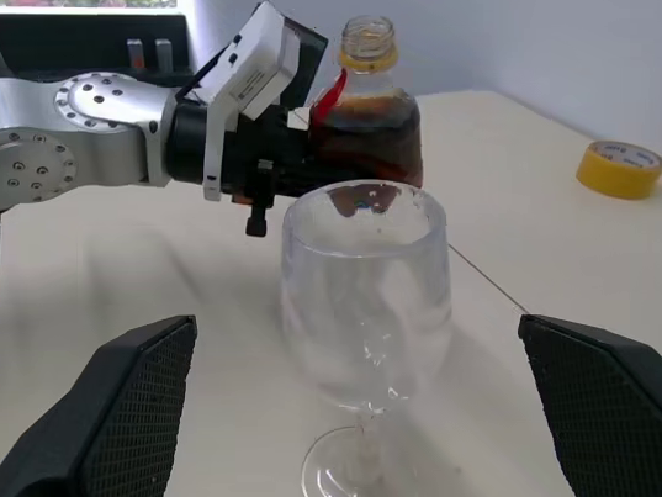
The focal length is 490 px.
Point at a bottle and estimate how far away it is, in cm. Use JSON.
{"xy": [365, 123], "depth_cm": 27.2}
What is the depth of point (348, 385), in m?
0.182
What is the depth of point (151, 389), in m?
0.077
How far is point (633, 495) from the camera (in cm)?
6.9
